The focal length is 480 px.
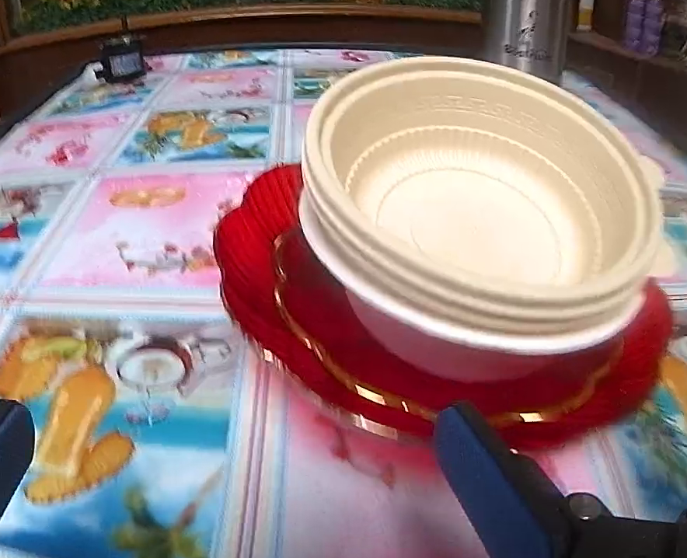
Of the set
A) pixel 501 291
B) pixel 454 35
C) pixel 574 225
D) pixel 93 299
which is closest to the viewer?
pixel 501 291

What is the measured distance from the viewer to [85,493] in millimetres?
142

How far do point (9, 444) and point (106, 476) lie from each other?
0.257 feet

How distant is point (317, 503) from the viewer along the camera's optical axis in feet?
0.502

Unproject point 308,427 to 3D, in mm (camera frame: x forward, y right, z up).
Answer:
(179, -12, -57)

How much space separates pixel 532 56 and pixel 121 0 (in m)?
1.168

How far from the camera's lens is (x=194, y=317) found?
0.221 m

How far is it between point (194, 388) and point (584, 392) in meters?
0.156

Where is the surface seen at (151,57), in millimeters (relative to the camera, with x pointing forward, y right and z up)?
(640, -285, 347)

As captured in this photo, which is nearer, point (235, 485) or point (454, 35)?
point (235, 485)

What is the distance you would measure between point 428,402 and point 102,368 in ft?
0.453

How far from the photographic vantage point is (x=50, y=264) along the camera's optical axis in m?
0.244

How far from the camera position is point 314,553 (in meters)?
0.138

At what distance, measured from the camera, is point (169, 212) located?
29.3cm

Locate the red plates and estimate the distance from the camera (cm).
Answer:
(617, 401), 15.1 cm

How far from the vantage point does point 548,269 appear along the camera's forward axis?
0.196 m

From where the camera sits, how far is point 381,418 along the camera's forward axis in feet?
0.466

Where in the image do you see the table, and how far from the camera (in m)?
[112, 237], 0.269 m

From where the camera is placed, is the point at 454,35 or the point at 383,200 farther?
the point at 454,35
